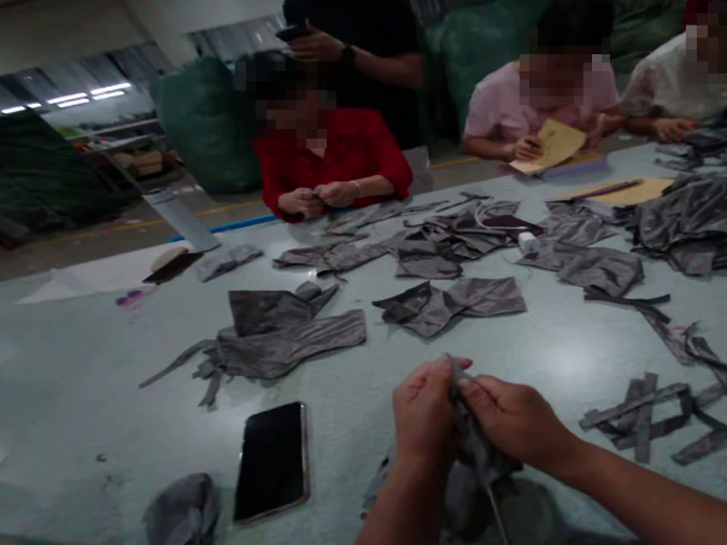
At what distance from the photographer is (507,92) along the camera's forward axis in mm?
1125

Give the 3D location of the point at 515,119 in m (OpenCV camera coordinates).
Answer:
(0.495, -0.665, 1.168)

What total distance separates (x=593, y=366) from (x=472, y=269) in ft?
1.133

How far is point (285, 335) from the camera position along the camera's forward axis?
2.290 feet

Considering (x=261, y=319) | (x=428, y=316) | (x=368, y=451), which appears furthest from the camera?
(x=261, y=319)

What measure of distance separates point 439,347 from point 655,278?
0.384 meters

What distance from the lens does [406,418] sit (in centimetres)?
28.9

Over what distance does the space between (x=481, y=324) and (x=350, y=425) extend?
0.262 metres

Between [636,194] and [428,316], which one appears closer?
[428,316]

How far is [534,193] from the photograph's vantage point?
37.90 inches

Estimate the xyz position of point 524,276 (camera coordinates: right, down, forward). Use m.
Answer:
(0.291, 0.008, 0.626)

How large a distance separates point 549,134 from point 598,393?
1.000m

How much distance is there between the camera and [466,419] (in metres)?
0.285

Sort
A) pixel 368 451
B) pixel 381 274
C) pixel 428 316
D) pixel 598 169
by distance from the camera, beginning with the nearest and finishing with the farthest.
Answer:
1. pixel 368 451
2. pixel 428 316
3. pixel 381 274
4. pixel 598 169

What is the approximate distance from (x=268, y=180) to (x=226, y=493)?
1128 millimetres

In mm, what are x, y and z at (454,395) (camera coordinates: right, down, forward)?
(76, 139, 299)

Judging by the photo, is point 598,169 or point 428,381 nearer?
point 428,381

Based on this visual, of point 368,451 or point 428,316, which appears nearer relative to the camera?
point 368,451

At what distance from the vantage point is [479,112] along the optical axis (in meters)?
1.216

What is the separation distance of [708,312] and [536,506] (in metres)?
0.401

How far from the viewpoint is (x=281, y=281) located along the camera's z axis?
2.888 feet

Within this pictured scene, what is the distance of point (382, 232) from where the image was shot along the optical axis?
100.8 cm

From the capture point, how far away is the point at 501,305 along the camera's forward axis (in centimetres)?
58.1
